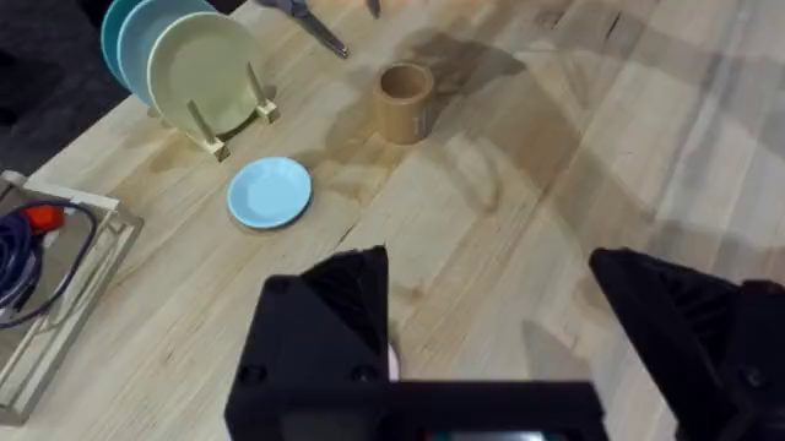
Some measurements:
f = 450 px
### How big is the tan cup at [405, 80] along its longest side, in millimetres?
77

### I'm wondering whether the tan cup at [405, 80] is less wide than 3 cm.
nope

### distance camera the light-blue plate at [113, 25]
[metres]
0.407

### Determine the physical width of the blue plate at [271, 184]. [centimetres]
7.8

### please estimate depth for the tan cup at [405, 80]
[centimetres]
43.7

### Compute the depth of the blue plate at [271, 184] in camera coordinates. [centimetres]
43.5

